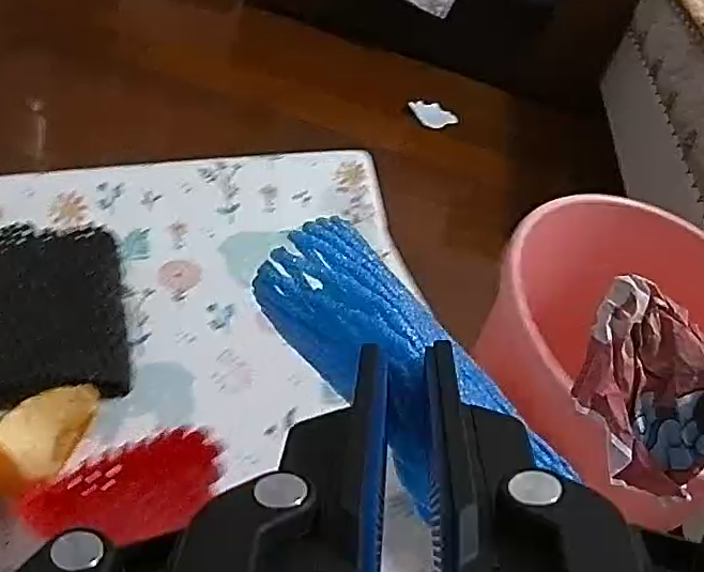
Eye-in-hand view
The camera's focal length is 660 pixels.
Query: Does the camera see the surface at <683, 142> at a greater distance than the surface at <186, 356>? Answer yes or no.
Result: Yes.
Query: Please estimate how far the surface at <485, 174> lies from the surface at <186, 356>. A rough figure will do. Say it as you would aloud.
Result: One hundred thirteen centimetres.
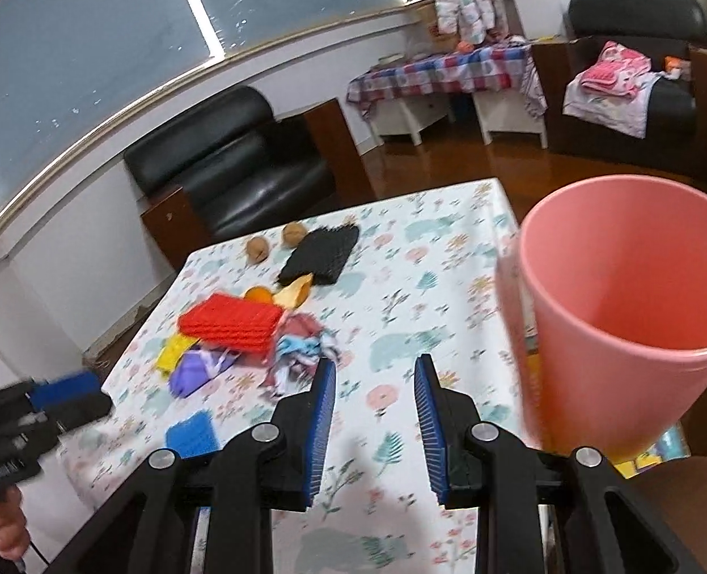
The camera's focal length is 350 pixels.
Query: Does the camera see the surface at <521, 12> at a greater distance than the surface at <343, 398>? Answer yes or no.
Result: Yes.
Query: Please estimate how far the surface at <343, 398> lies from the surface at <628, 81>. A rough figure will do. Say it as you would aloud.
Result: One hundred forty-nine centimetres.
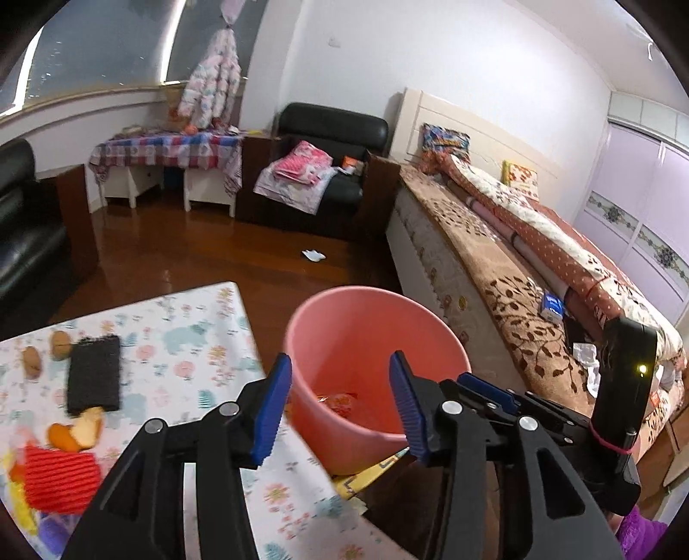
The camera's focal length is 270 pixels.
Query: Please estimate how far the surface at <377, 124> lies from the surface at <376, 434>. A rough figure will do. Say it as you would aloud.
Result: Two hundred four centimetres.
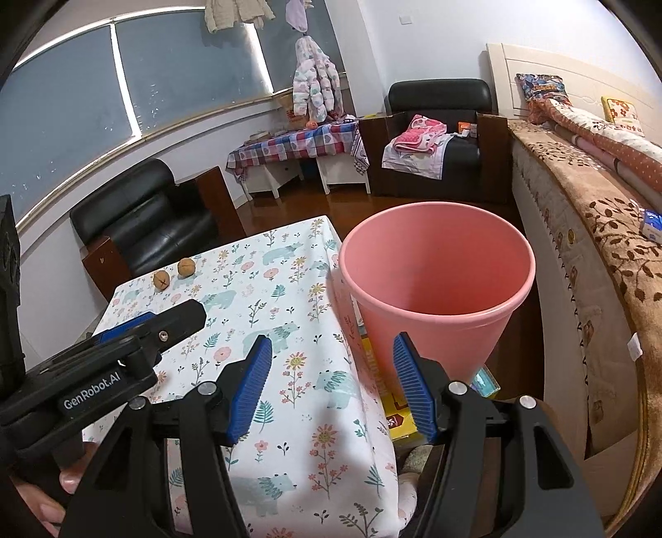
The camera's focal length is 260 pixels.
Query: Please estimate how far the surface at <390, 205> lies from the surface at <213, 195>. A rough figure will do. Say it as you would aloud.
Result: One hundred seven centimetres.
